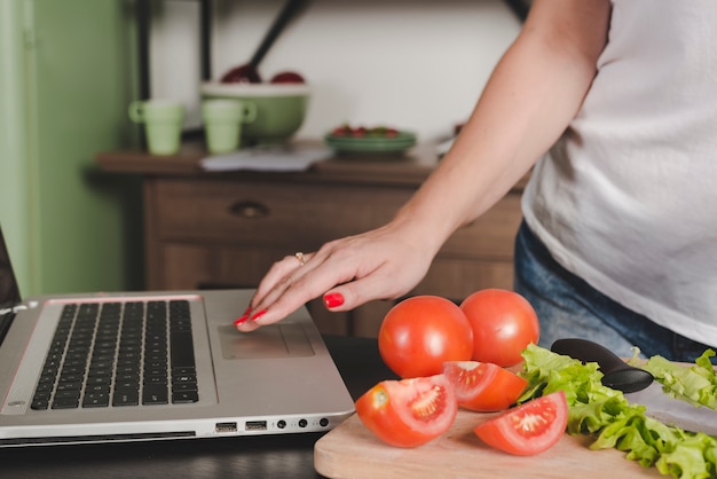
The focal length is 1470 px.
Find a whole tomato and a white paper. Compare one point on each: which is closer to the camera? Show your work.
Whole tomato: pixel (424, 336), depth: about 118.8 cm
White paper: pixel (268, 158), depth: about 251.3 cm
Compare the depths: 118.8 < 251.3
Closer to the camera: whole tomato
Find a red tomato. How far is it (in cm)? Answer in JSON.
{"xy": [409, 409], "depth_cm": 104.6}
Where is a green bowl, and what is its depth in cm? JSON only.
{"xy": [268, 109], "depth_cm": 265.7}
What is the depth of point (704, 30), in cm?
131.1
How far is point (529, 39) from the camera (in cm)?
147.1
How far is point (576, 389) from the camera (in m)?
1.107
